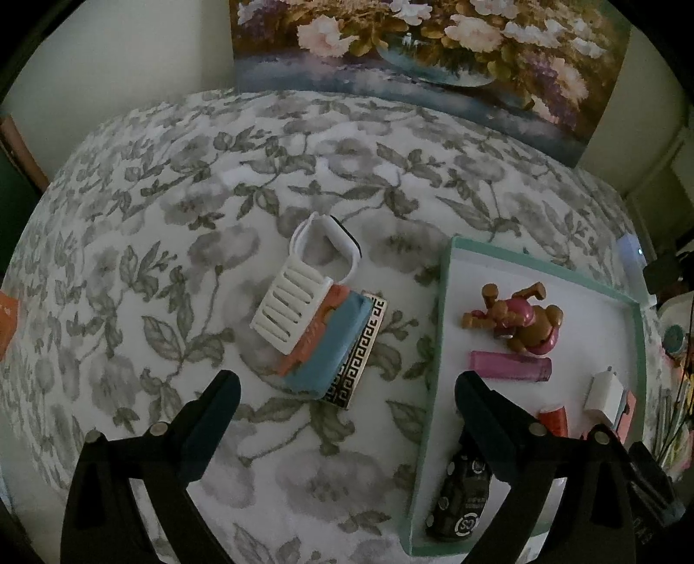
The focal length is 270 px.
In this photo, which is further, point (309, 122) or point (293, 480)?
point (309, 122)

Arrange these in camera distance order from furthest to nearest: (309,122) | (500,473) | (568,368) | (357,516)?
(309,122), (568,368), (357,516), (500,473)

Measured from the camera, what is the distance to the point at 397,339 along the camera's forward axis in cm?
18.6

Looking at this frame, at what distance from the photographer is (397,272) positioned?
0.205m

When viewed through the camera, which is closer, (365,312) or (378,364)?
(365,312)

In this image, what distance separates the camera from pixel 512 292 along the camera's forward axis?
0.648ft

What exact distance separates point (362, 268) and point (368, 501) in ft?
0.568

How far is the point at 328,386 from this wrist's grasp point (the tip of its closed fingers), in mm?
25

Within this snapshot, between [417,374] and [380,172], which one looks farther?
[380,172]

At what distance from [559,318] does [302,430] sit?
20.0 centimetres

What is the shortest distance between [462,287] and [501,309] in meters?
0.050

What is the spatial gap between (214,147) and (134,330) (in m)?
0.230

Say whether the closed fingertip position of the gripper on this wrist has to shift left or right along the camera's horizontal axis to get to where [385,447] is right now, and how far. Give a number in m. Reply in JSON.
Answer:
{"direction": "right", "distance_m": 0.027}

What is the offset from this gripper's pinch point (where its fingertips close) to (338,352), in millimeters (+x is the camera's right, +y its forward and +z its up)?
(-4, 14, 5)

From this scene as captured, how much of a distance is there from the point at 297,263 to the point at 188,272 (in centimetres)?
11.9

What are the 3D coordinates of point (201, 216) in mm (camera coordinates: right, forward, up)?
(-138, 220, 78)

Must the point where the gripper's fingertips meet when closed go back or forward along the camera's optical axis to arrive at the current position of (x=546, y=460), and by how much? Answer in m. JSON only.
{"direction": "back", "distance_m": 0.081}

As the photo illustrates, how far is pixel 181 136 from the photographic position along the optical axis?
27.6 centimetres

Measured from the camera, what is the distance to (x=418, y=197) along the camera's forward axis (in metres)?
0.232

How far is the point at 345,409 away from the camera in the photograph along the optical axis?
157 millimetres

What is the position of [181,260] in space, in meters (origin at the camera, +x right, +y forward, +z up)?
(-0.146, 0.203, 0.033)

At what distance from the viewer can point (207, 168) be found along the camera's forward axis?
0.244m

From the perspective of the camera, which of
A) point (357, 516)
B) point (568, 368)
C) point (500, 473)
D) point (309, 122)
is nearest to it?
point (500, 473)

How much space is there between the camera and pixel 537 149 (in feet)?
0.967

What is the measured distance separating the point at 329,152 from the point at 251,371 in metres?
0.226

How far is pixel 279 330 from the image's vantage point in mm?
146

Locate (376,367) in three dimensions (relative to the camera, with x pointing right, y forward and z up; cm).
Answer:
(2.1, 17.9, -4.8)
